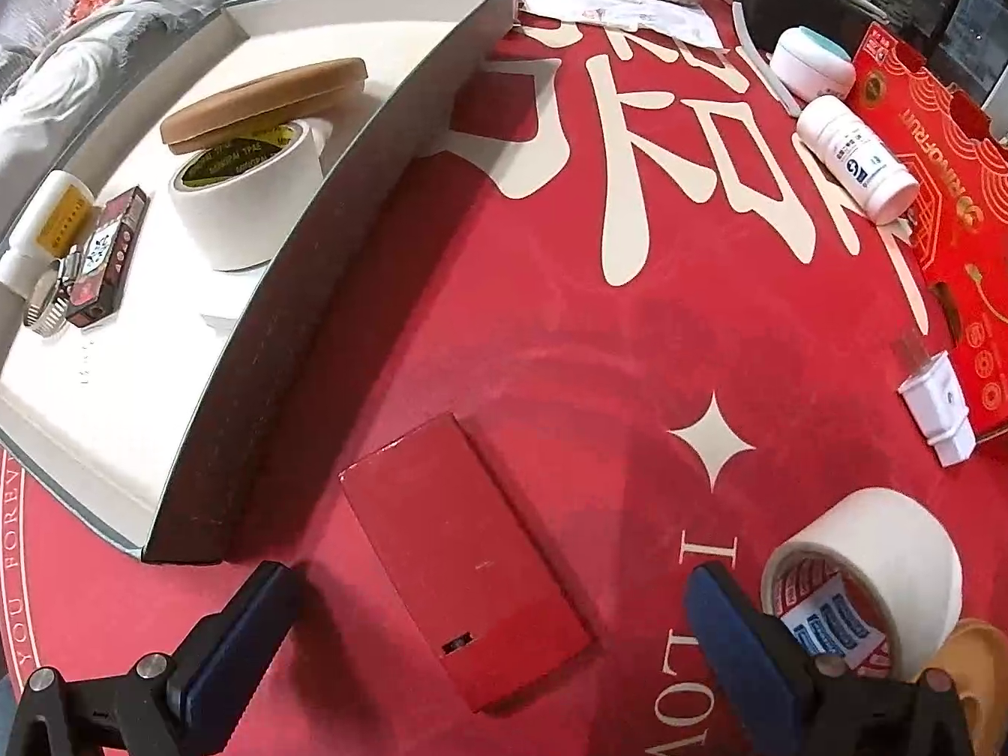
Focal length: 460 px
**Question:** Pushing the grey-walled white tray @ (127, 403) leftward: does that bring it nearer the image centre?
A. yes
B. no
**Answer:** B. no

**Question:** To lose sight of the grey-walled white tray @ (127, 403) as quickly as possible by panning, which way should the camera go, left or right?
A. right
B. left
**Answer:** A. right

